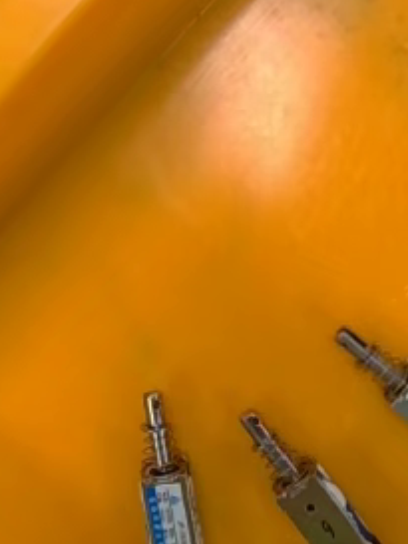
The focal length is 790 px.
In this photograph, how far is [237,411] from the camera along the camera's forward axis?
223 millimetres

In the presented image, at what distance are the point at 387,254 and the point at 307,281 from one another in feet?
0.08

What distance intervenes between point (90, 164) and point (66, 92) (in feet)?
0.13

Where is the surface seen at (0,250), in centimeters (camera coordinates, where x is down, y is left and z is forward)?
(-0.6, 5.6, 22.1)

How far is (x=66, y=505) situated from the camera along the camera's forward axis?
0.748ft

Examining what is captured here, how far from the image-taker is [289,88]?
0.21 meters

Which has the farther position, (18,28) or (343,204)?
(343,204)

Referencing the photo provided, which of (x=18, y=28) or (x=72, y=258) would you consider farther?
(x=72, y=258)

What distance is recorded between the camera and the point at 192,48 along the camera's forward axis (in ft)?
0.70

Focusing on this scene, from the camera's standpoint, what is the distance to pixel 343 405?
8.71 inches

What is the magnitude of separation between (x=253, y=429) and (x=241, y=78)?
0.310 ft

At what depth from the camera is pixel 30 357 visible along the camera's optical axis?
0.733ft

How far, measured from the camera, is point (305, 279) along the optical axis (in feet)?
0.71

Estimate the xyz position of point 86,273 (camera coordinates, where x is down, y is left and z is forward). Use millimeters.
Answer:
(1, 32, 220)

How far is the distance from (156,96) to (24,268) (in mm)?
59

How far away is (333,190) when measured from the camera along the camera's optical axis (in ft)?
0.70

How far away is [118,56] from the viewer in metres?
0.19

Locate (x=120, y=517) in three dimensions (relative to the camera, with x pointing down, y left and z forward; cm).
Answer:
(7.3, 2.5, 22.8)

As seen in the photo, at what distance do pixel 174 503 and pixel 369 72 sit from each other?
5.00 inches

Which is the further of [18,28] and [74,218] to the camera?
[74,218]

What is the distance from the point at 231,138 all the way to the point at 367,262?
0.164ft
